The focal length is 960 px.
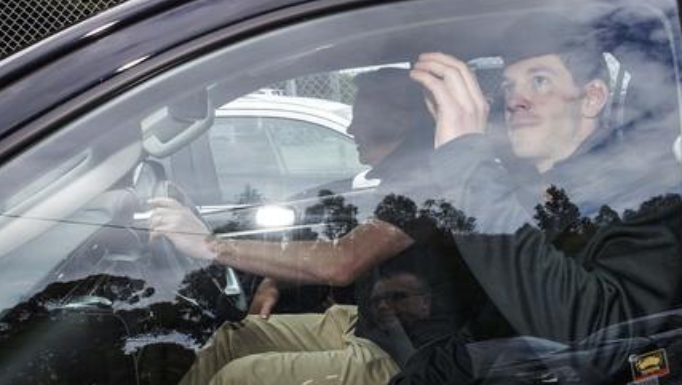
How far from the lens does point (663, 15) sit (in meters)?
1.51

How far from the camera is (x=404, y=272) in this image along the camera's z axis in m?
1.49

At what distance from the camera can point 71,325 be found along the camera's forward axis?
130 centimetres

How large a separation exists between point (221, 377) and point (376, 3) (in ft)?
1.92

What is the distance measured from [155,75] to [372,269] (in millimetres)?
457

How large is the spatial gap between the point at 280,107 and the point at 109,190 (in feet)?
2.47

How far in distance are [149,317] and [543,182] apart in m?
0.64

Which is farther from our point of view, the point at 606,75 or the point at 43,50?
the point at 606,75

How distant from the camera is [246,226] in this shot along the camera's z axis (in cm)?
145

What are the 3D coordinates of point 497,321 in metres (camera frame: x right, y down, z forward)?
(0.24, 0.20, 1.46)

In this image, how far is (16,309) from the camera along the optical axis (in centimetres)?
126

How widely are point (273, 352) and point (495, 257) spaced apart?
0.37 metres

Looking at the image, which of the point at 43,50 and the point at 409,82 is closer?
the point at 43,50

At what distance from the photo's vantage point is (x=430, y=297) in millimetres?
1491

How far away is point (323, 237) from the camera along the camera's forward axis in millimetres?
1466

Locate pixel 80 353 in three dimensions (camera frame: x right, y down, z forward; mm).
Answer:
(-348, 216, 1312)

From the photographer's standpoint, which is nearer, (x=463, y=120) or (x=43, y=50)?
(x=43, y=50)

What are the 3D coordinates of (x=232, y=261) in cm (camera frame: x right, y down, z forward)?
(-16, 10, 145)

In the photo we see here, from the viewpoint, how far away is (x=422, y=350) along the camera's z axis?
1479mm

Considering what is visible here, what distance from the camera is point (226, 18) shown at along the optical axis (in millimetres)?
1271

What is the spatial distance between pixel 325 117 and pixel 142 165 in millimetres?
827
